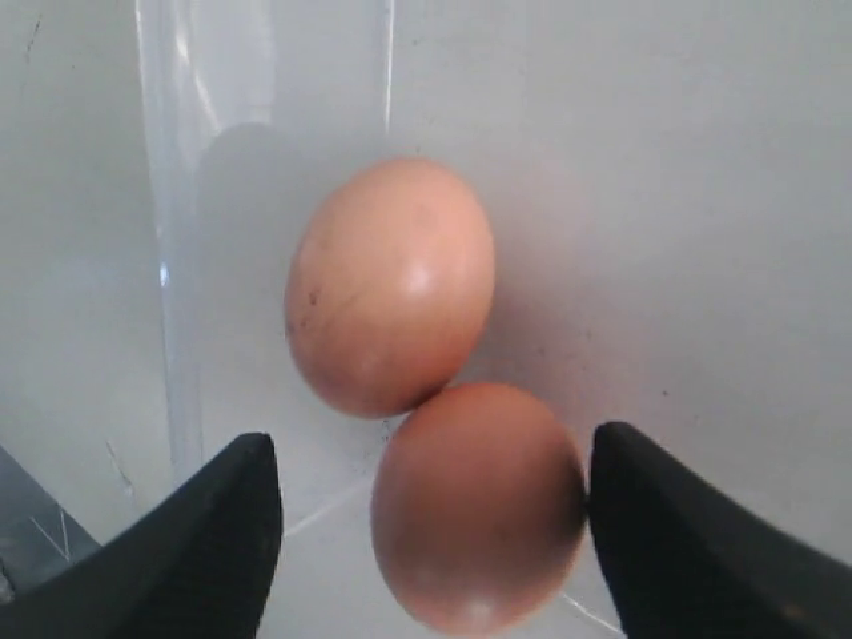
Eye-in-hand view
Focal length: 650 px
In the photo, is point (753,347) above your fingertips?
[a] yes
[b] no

[a] yes

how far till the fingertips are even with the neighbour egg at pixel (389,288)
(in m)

0.011 meters.

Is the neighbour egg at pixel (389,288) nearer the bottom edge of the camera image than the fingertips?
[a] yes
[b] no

[b] no

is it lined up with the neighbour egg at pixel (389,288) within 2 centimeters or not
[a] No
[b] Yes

[a] No

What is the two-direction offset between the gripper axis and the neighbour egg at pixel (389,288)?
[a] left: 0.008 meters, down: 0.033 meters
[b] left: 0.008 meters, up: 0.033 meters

[b] left: 0.008 meters, up: 0.033 meters

